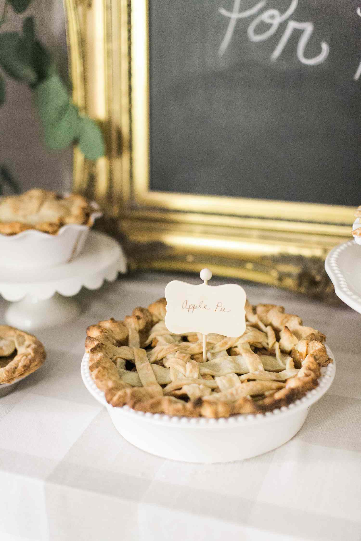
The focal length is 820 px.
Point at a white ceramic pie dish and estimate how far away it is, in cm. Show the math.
Pixel: (211, 430)
Opposite edges: (118, 428), (302, 424)
Span in the image = sqrt((302 - 118)^2 + (428 - 424)^2) = 184 px
True span ≈ 18.6 cm
Distance from the camera = focal length * true span / span in the image = 820 * 18.6 / 184 = 82.9 cm
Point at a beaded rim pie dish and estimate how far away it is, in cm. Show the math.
Pixel: (213, 381)
Opposite edges: (90, 363), (330, 361)
Span in the image = sqrt((330 - 90)^2 + (363 - 361)^2) = 240 px
True span ≈ 25.7 cm
Distance from the camera = focal length * true span / span in the image = 820 * 25.7 / 240 = 87.8 cm
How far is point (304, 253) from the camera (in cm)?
116.1
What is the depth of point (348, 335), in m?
1.09
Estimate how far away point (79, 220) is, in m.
1.09
